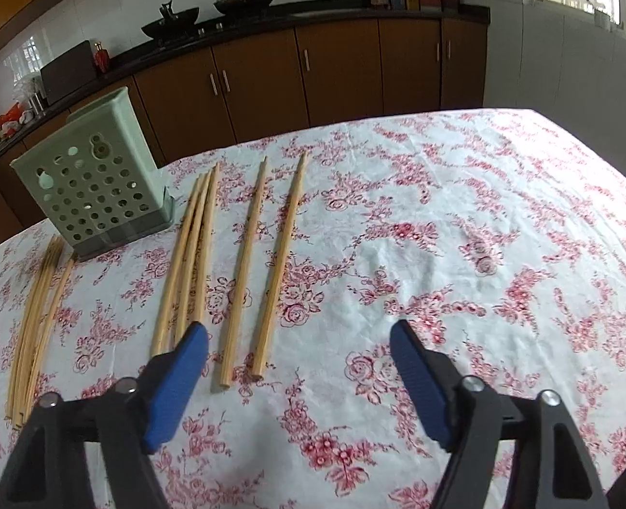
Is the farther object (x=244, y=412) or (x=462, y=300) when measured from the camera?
(x=462, y=300)

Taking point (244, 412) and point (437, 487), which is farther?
point (244, 412)

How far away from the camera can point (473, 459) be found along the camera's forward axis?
0.047 metres

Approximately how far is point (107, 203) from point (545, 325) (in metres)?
0.377

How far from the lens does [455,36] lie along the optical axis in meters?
1.141

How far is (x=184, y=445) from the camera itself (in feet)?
0.440

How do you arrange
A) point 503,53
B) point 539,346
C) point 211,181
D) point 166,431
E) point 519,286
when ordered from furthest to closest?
point 503,53
point 211,181
point 519,286
point 539,346
point 166,431

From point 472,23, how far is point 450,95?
0.493m

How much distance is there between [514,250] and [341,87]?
1.337 m

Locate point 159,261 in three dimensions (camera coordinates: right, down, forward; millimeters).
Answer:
(-136, 7, 239)

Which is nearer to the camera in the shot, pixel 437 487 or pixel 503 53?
pixel 437 487

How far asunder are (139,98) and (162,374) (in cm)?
141.1

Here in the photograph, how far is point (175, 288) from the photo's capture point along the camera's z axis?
21.7 cm

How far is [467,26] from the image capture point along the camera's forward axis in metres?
1.104

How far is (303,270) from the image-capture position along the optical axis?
216 mm

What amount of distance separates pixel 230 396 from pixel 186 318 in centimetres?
6.9

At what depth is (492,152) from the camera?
1.034ft

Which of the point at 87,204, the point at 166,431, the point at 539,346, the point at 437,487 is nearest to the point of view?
the point at 166,431

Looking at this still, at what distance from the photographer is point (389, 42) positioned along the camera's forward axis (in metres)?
1.138

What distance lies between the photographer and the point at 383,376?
0.513 ft

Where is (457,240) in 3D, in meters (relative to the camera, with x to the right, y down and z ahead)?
(0.117, -0.011, 0.219)

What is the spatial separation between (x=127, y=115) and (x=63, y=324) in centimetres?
20.0

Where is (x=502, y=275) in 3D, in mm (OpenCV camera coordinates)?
(143, 16, 190)
